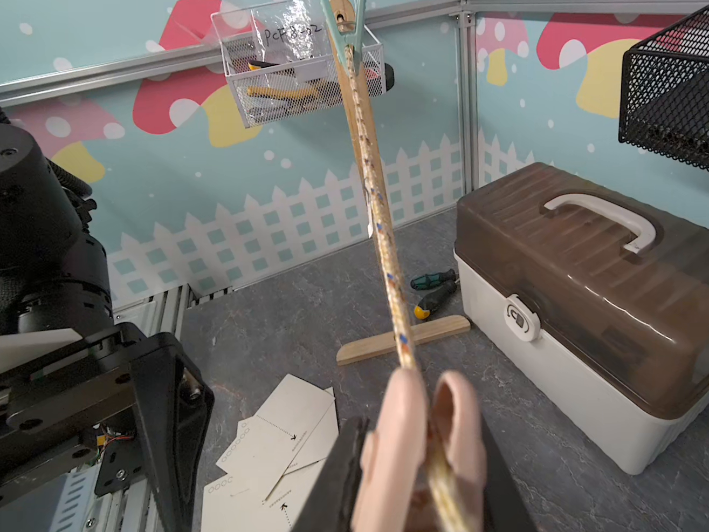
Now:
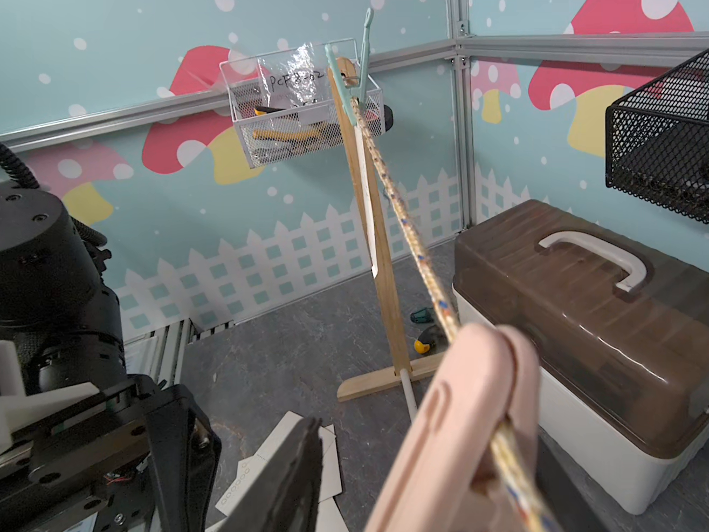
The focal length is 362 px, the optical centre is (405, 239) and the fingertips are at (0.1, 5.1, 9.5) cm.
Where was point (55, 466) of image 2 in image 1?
[35, 413]
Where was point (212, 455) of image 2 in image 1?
[203, 407]
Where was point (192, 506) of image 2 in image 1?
[181, 457]
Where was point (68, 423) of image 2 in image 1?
[48, 370]
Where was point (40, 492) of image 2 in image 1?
[22, 440]
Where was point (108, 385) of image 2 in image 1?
[91, 332]
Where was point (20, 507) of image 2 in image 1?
[3, 454]
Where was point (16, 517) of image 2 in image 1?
[0, 464]
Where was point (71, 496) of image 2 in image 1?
[58, 445]
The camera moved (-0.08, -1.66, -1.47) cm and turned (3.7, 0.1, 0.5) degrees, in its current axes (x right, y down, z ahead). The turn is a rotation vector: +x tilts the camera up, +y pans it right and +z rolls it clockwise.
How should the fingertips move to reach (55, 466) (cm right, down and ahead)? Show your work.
In image 1: (35, 413)
Lens distortion: small
With the camera's turn undone = (35, 413) rotated by (-3.7, -0.1, -0.5) degrees = (23, 446)
Shift in x = 23 - 55 = -32 px
Pixels from centre = 23 - 405 = -382 px
Depth = (focal length · move right - pixels from centre · move ahead) / shift = (362 · (-0.08) - (-382) · (-1.47)) / (-32) = (-28.96 - 561.54) / (-32) = -590.5 / (-32) = 18.5 cm
Right of the camera ≈ -17.9 cm
Down from the camera ≈ 10.9 cm
Offset = (right, down, depth) - fingertips = (-17.9, 10.9, 18.5) - (0.1, 5.1, 9.5) = (-18.0, 5.8, 9.0) cm
Between the fingers? no
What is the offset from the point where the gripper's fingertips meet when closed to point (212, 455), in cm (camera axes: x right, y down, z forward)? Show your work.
In image 1: (203, 407)
Lens distortion: small, but non-square pixels can throw off triangulation
Depth by eye ≈ 21.7 cm
Right of the camera ≈ -11.6 cm
Down from the camera ≈ 12.1 cm
Offset = (right, down, depth) - fingertips = (-11.6, 12.1, 21.7) - (0.1, 5.1, 9.5) = (-11.7, 7.0, 12.2) cm
Between the fingers? no
